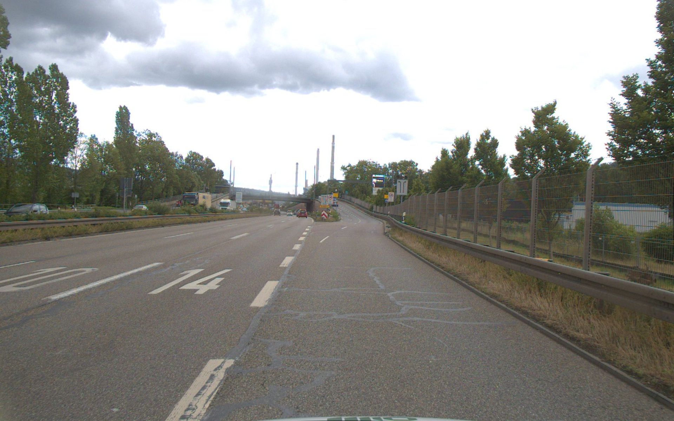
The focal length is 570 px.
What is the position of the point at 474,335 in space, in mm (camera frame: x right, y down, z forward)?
(1562, 1449, 6722)

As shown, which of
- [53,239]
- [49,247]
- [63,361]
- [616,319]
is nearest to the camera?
[63,361]

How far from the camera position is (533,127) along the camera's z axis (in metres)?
19.7

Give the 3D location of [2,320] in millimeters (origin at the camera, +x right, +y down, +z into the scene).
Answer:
(-4375, 1392, 7289)

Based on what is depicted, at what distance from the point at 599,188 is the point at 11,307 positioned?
9.19 meters

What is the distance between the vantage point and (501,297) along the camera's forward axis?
30.6 feet

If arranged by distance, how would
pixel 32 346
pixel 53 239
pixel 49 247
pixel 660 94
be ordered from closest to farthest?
pixel 32 346 < pixel 660 94 < pixel 49 247 < pixel 53 239

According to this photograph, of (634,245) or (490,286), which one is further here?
(490,286)

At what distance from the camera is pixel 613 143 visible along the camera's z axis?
12.0 m

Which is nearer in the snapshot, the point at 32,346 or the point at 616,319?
the point at 32,346

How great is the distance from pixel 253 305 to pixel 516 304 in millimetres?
3999

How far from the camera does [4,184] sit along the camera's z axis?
6820 centimetres

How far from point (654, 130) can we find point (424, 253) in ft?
28.3

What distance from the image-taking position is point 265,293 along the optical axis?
9900 mm

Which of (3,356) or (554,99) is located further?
(554,99)

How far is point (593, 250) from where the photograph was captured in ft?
30.6

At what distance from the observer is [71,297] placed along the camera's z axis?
9.19m

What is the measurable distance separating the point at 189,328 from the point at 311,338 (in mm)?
1530

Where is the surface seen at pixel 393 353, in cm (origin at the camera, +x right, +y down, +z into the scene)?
(53, 145, 590)

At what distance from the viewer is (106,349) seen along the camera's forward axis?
19.4 ft

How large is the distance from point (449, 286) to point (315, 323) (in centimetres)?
450

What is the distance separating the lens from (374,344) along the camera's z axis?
244 inches

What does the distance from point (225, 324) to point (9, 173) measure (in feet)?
248
